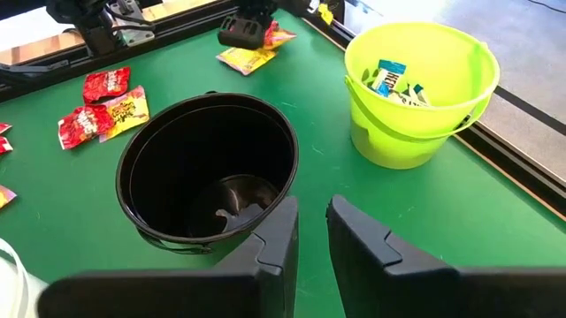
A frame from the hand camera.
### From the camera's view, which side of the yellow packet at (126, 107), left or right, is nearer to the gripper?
right

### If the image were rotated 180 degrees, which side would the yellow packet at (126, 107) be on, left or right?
right

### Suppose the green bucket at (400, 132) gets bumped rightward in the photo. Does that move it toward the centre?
no

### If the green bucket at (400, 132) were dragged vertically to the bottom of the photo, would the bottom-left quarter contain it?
no

